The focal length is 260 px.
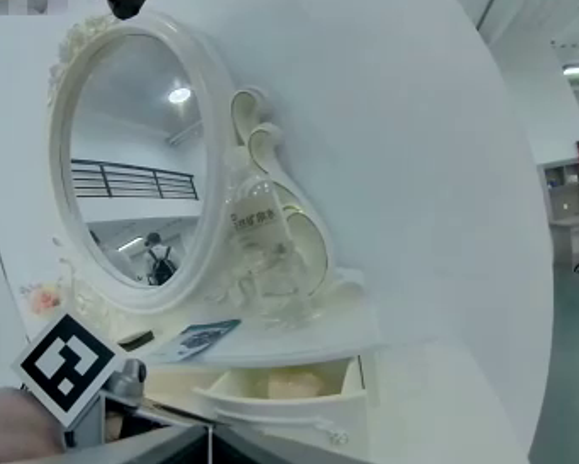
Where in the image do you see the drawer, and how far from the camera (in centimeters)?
(294, 388), 23.8 centimeters

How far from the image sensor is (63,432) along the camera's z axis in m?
0.081

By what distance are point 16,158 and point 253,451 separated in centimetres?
114.9

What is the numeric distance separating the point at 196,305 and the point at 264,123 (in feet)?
1.016

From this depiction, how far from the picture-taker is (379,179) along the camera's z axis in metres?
0.361

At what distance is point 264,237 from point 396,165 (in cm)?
20.6

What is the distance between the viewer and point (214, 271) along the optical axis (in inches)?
15.55

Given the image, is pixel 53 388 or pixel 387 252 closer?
pixel 53 388

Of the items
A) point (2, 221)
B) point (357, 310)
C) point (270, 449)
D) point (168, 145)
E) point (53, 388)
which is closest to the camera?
point (270, 449)

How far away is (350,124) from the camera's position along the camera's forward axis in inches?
14.29

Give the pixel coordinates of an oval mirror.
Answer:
(141,153)

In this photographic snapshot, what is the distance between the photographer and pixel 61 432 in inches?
3.17

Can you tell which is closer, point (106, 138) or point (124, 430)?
point (124, 430)

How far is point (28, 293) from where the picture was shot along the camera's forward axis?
46.6 centimetres

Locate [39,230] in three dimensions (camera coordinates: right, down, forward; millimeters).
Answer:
(-785, -59, 591)

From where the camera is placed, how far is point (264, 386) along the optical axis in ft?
0.838

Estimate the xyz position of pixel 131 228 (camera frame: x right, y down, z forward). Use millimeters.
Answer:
(-340, -22, 498)

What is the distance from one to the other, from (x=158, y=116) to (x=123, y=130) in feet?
0.360

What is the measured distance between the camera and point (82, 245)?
0.501m
